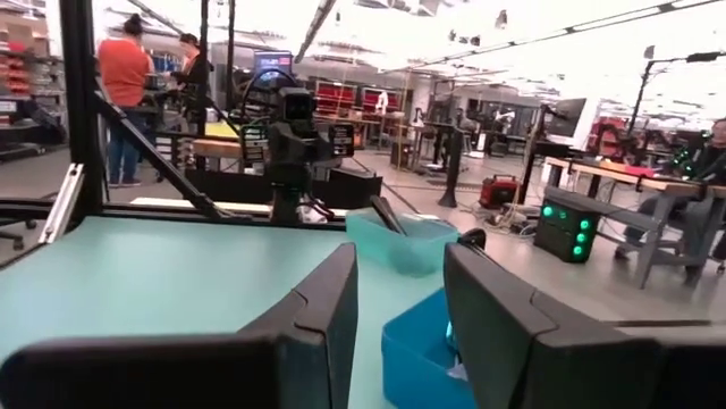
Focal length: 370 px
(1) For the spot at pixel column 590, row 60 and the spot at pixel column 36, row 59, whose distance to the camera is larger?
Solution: The spot at pixel column 590, row 60
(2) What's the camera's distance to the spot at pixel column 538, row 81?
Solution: ~15.9 ft
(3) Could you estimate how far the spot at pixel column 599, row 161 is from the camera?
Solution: ~10.7 ft
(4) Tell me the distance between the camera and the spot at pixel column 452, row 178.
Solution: ~15.4 ft
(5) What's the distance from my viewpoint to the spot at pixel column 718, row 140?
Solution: ~9.0 ft
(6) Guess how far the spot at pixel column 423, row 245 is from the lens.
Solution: ~1.9 ft
